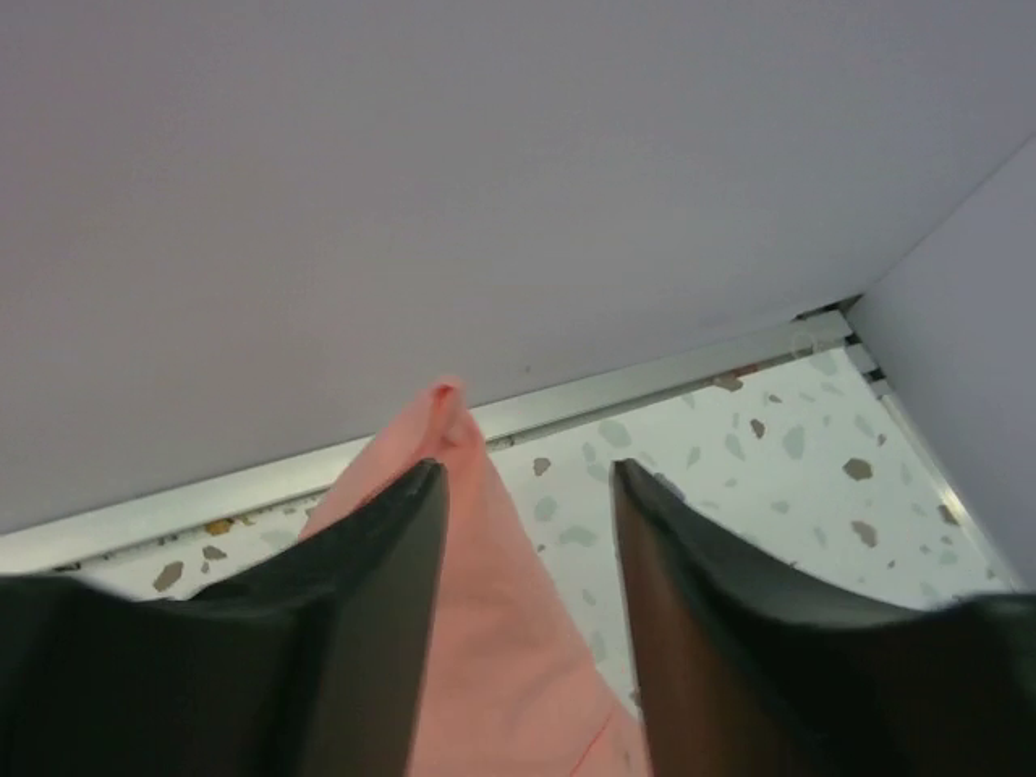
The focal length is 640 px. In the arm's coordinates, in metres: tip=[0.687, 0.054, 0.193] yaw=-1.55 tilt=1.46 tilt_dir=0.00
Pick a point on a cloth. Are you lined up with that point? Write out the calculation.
Cloth: at (515, 703)
Where the gripper would land, going straight down: (466, 625)
Error right in the image ≈ 0.023 m
Error up in the image ≈ -0.028 m
Image right, in the arm's axes = (cos(yaw), sin(yaw)) = (cos(-1.55), sin(-1.55)) = (0.021, -1.000)
Image up, in the arm's axes = (-sin(yaw), cos(yaw)) = (1.000, 0.021)
Move = error right × image right + error up × image up = 0.023 × (0.021, -1.000) + (-0.028) × (1.000, 0.021) = (-0.028, -0.024) m
Goal = tip + move = (0.687, 0.054) + (-0.028, -0.024) = (0.659, 0.030) m
Length of the move = √((-0.028)² + (-0.024)²) = 0.037 m
Lined up (within 0.02 m)? 0.037 ≥ 0.02, so no
